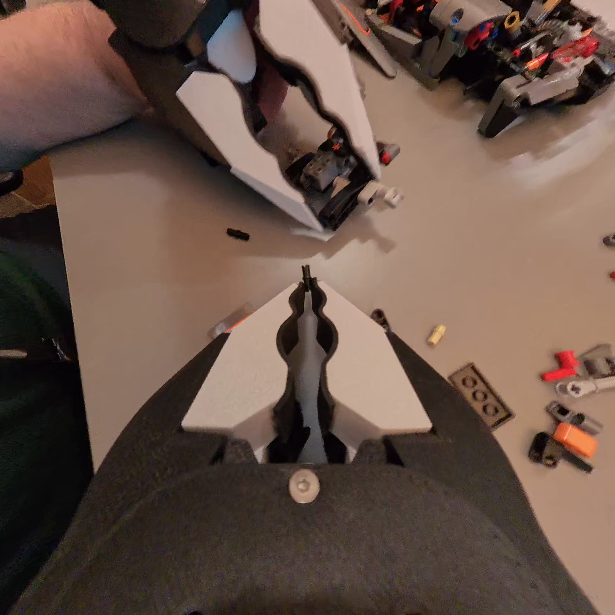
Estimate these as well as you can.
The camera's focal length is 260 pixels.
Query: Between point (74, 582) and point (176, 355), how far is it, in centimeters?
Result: 13.6 cm.
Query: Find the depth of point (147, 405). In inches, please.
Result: 2.7 in.
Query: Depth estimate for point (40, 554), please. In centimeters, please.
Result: 14.8 cm.
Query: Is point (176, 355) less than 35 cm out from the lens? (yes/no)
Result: Yes.
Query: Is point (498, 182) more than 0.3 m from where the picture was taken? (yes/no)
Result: No.
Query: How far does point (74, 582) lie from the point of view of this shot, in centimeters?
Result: 3.8 cm.
